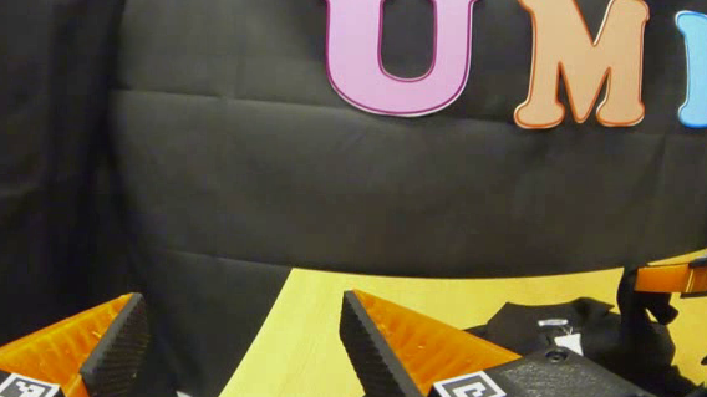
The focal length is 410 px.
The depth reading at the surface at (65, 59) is 45.6 centimetres.
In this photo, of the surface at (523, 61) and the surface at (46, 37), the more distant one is the surface at (523, 61).
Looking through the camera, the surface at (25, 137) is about 40.1 centimetres away.
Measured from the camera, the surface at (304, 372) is 44.5 centimetres away.
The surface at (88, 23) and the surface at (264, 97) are 36.4 centimetres apart.
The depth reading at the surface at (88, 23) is 50.0 centimetres.
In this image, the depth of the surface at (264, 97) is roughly 68.8 centimetres.
